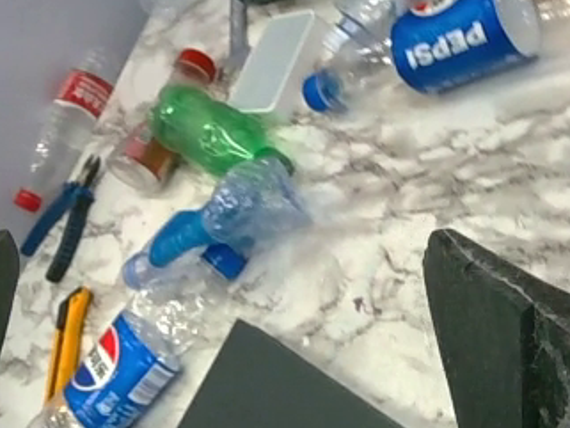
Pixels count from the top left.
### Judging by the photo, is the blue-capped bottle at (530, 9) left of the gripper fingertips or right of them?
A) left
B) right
B)

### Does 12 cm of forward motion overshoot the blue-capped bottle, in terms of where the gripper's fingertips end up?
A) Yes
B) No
B)

